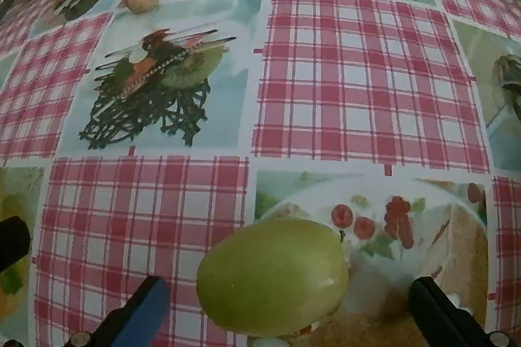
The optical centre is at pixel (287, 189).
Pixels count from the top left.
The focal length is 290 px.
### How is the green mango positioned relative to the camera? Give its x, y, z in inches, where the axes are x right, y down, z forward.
-0.2, 0.9, 3.2

